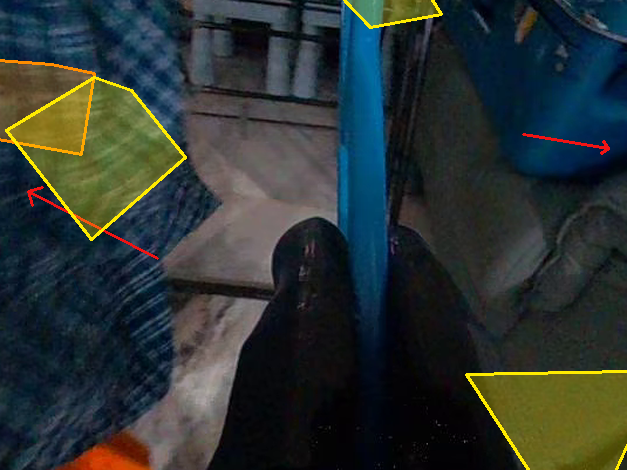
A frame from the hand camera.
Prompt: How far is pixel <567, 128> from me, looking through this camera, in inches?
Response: 20 inches

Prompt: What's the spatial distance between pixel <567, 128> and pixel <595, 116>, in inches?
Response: 1 inch

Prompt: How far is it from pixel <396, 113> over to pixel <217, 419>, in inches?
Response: 23 inches

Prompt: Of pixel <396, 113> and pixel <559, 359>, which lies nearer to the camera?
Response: Pixel <559, 359>

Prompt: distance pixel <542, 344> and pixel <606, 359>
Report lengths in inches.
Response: 4 inches

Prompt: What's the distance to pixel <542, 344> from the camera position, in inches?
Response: 23 inches

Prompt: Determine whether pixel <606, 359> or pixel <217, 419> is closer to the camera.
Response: Pixel <606, 359>

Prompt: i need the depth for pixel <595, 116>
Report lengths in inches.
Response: 20 inches

